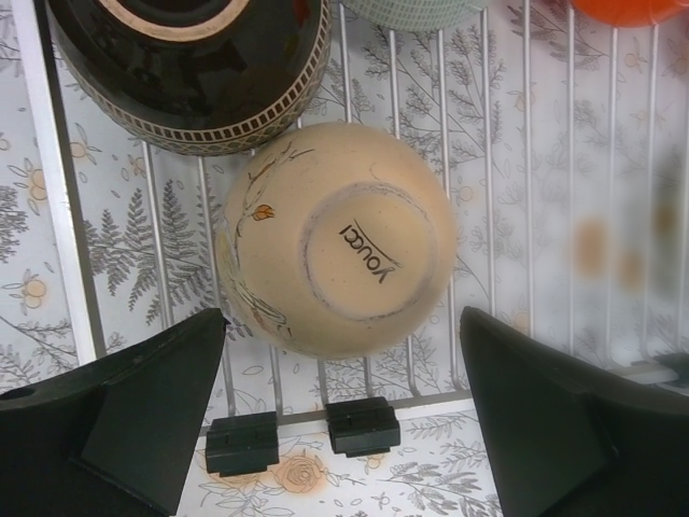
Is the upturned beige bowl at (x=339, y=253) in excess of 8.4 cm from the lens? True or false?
true
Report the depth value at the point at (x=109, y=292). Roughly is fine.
about 24 cm
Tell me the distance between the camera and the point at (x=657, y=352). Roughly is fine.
about 30 cm
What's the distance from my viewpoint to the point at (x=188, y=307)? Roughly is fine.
about 24 cm
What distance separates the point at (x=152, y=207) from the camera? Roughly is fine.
about 23 cm
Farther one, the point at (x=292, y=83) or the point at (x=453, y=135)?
the point at (x=453, y=135)
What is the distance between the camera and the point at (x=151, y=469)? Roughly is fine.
about 9 cm
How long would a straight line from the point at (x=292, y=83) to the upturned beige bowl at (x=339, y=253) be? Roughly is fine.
about 7 cm
